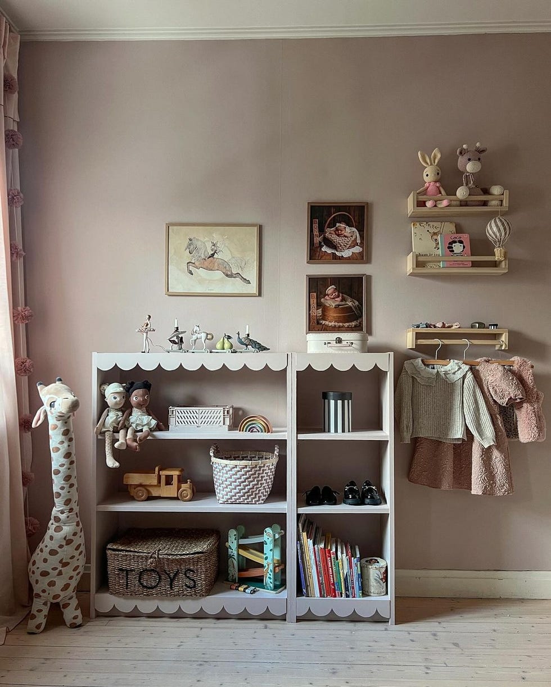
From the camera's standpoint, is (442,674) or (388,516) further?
(388,516)

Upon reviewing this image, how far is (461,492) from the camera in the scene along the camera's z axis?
8.43 feet

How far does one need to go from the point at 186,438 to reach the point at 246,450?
32cm

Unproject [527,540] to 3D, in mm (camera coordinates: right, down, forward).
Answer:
(1165, 911, 2557)

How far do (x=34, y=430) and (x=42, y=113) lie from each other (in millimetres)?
1508

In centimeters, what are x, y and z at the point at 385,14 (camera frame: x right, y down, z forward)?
(50, -147, 247)

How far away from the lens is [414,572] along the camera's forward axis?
8.39 feet

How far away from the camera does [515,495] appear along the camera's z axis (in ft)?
8.38

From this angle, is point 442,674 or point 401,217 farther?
point 401,217

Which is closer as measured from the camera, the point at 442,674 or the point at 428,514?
the point at 442,674

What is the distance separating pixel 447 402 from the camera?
8.02 feet

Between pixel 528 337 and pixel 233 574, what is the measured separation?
5.59 feet

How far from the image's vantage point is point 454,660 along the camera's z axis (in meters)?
2.00

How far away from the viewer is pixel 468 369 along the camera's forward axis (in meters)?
2.43

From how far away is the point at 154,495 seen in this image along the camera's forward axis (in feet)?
7.93

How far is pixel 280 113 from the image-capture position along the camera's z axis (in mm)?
2604

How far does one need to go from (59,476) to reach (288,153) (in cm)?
175

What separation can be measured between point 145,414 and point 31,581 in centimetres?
79

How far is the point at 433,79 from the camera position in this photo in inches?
102

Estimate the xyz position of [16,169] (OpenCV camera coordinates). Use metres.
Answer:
(-1.17, -0.79, 2.50)

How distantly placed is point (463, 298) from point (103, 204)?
175cm
